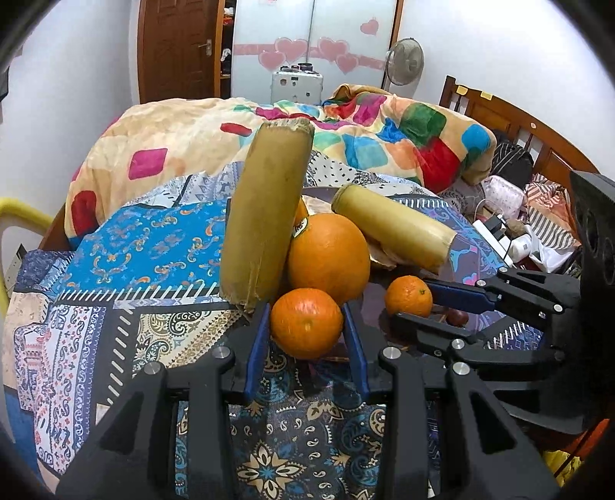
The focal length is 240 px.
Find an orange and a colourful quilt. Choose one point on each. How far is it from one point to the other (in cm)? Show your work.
Orange: pixel (306, 320), depth ≈ 10.3 cm
Colourful quilt: pixel (157, 155), depth ≈ 40.5 cm
Gap across the image ≈ 40.1 cm
Depth gap = 40.5 - 10.3 = 30.2 cm
Distance = √(gap across the image² + depth gap²) = √(40.1² + 30.2²) = 50.2 cm
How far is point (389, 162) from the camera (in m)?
0.53
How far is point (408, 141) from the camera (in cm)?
58.4
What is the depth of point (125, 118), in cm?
44.8
